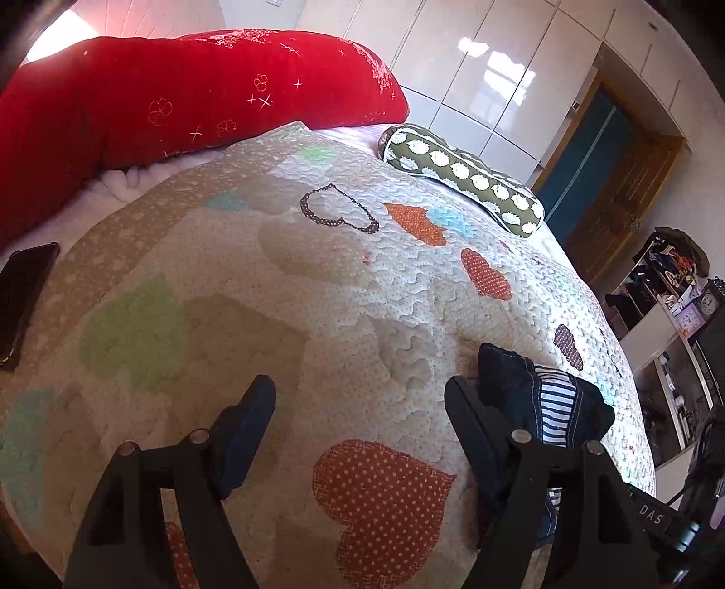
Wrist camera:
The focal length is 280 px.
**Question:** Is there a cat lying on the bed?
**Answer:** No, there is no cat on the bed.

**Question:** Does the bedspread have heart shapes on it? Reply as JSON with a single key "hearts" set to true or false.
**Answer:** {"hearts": true}

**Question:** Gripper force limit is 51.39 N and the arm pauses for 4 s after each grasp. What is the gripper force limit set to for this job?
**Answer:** 51.39 N

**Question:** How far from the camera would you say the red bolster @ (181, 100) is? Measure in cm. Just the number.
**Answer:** 22.6

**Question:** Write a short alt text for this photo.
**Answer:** A robot gripper's view of a bed with a patterned cover, cushions and a folded dark garment in a bedroom.

